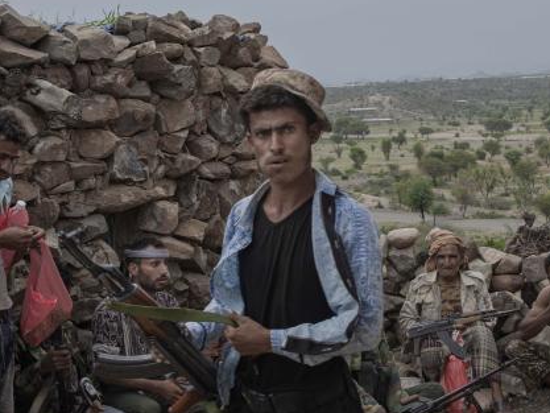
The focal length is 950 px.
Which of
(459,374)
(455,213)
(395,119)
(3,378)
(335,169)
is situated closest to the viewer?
(3,378)

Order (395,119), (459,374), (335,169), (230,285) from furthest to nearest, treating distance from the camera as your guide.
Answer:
(395,119)
(335,169)
(459,374)
(230,285)

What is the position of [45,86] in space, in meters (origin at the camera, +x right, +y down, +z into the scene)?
(-1.37, -0.72, 5.79)

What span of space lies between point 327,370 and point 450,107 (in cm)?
6845

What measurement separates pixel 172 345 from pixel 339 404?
0.55 meters

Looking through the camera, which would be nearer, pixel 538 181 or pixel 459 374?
pixel 459 374

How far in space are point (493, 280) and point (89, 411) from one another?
3.13 meters

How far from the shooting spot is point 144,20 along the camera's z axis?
21.2 ft

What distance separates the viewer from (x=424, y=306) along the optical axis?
6226 millimetres

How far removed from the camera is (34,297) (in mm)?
4972

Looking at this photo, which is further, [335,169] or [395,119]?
[395,119]

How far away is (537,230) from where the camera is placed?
13004mm

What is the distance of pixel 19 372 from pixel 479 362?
276cm

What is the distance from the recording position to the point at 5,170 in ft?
14.9

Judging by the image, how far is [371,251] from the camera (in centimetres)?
274

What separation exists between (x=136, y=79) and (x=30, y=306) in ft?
6.41

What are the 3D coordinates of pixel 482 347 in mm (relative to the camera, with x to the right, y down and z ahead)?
(1323, 899, 6054)

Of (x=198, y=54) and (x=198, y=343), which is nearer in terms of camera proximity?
(x=198, y=343)

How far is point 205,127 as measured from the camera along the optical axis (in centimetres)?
677

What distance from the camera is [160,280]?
18.6 ft

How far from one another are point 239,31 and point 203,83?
0.53 meters

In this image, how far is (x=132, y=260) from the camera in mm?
5623

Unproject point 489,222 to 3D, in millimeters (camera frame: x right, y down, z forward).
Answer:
(5888, 441, 25719)
